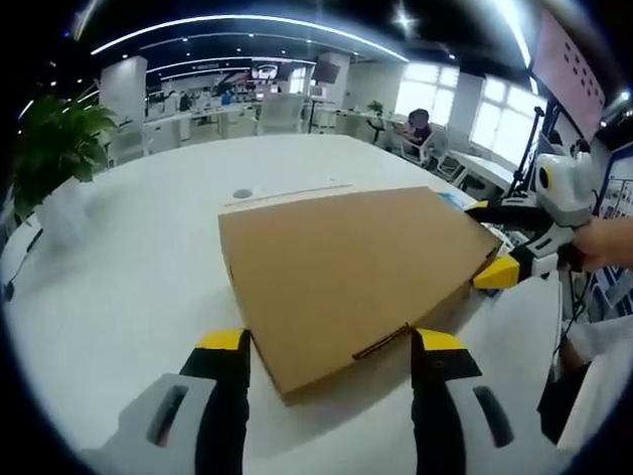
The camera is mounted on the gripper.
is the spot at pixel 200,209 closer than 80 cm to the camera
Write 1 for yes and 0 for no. 1
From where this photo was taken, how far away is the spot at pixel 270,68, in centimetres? Around 234.2 cm
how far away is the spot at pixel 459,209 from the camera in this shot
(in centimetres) Around 25.5 cm
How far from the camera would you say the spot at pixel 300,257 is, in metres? Around 0.147 m
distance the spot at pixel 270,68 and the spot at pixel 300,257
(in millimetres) Around 3389 mm
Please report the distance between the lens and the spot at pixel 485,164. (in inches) Around 66.7 in
